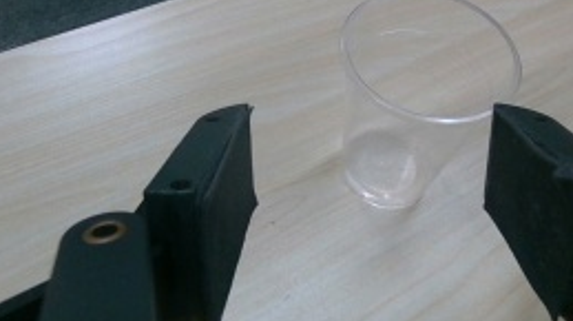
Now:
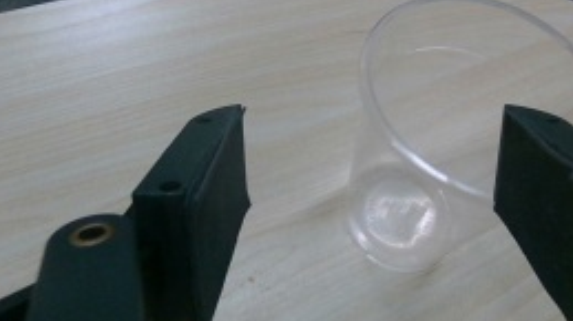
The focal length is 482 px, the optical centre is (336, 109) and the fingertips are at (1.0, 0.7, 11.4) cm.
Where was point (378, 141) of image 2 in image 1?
[365, 113]
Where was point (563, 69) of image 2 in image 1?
[505, 49]
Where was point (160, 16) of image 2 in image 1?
[160, 35]
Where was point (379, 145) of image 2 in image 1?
[366, 115]
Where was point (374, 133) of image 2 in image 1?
[361, 107]
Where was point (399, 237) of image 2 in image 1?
[387, 185]
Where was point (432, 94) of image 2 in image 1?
[403, 68]
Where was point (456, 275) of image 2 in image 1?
[435, 209]
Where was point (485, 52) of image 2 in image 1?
[445, 37]
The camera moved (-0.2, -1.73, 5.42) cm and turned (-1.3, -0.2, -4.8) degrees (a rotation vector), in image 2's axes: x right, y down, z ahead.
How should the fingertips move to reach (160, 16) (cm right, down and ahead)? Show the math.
Same point in image 1: (160, 35)
Lens distortion: small
Without the rotation = (160, 35) rotated by (1.3, 0.2, 4.8) degrees = (168, 9)
Disparity in x = 168 − 160 = 8 px, too small to triangulate
Depth by eye ≈ 25.0 cm
Right of the camera = (x − centre x) × depth ÷ focal length = (160 − 336) × 25.0 ÷ 482 = -9.1 cm
Down from the camera = (y − centre y) × depth ÷ focal length = (16 − 109) × 25.0 ÷ 482 = -4.8 cm
From the fingertips = (right, down, depth) − fingertips = (-9.1, -4.8, 25.0) − (1.0, 0.7, 11.4) = (-10.1, -5.5, 13.6) cm
Would closing now pinch that exact spot? no
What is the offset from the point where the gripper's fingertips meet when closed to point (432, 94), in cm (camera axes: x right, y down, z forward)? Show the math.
Same point in image 1: (403, 68)
Lens distortion: small
Without the rotation = (403, 68) rotated by (1.3, 0.2, 4.8) degrees = (409, 63)
Disparity in y = 63 − 94 = -31 px
Pixels from centre = 63 − 109 = -46 px
Depth = (focal length × move down − pixels from centre × move ahead) ÷ disparity = (482 × (-1.73) − (-46) × 5.42) ÷ (-31) = (-833.86 − (-249.32)) ÷ (-31) = -584.54 ÷ (-31) = 18.9 cm
Right of the camera = (x − centre x) × depth ÷ focal length = (432 − 336) × 18.9 ÷ 482 = 3.8 cm
Down from the camera = (y − centre y) × depth ÷ focal length = (94 − 109) × 18.9 ÷ 482 = -0.6 cm
From the fingertips = (right, down, depth) − fingertips = (3.8, -0.6, 18.9) − (1.0, 0.7, 11.4) = (2.8, -1.3, 7.5) cm
Would closing now pinch that exact spot? no
